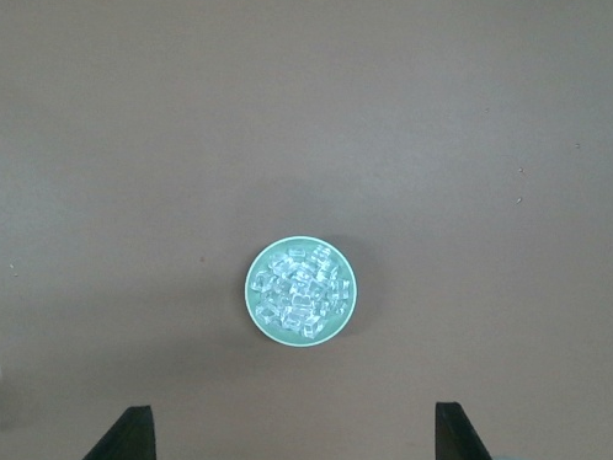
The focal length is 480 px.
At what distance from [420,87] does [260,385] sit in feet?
1.450

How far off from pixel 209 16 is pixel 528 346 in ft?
1.960

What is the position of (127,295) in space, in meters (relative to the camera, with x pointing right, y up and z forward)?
(-0.235, -0.087, 0.632)

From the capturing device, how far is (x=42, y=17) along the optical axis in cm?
61.9

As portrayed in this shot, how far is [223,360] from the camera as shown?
2.073 ft

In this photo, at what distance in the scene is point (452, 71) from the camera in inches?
23.84

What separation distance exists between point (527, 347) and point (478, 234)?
16.7cm

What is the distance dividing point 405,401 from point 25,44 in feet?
2.220

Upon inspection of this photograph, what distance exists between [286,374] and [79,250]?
0.316m

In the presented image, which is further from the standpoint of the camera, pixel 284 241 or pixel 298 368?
pixel 298 368

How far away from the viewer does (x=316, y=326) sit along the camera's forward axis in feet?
1.922

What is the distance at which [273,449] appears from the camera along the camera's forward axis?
2.085 ft

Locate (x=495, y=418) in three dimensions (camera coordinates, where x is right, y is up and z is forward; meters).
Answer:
(0.255, -0.255, 0.624)

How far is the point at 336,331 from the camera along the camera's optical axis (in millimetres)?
574

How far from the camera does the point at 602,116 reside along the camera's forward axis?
23.67 inches

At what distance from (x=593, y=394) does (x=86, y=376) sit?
0.681 meters

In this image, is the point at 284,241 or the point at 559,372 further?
the point at 559,372

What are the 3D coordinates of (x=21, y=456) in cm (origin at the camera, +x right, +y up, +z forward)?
(-38.4, -30.7, 64.6)

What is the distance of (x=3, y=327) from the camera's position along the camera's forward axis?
639 millimetres

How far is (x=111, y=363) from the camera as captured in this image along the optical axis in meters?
0.637
